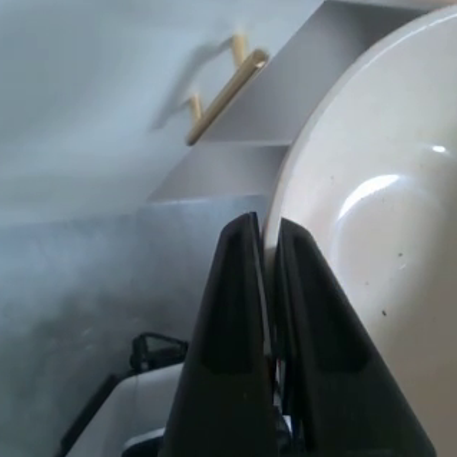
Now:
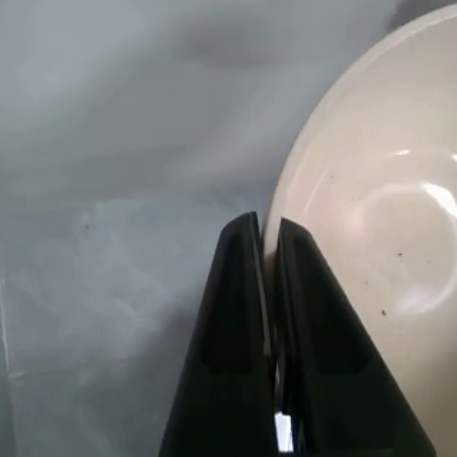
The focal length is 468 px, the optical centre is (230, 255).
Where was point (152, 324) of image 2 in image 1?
[19, 329]
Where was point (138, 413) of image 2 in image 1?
[4, 404]
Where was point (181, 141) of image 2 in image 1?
[63, 193]
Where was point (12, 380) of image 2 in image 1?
out of view
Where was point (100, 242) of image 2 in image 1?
out of view
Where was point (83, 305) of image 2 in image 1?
out of view
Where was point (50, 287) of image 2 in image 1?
out of view
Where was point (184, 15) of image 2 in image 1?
[88, 147]
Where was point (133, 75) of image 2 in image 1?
[48, 165]
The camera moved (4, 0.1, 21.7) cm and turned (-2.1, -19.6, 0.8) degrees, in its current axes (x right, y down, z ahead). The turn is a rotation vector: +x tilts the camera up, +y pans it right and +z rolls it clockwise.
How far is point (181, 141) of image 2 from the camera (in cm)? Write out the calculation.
Same point in image 1: (63, 193)
Lens distortion: small
Without the rotation = (63, 193) rotated by (2.1, 19.6, -0.8) degrees = (228, 181)
Shift in x = 228 - 181 = 47 px
Pixels from centre = 228 - 230 = -2 px
Depth = (focal length · move right - pixels from centre · move ahead) / shift = (468 · 4 - (-2) · 21.7) / 47 = (1872 - (-43.4)) / 47 = 1915.4 / 47 = 40.8 cm
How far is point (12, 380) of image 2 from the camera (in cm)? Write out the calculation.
Same point in image 1: out of view, so can't triangulate
Estimated depth ≈ 66.6 cm
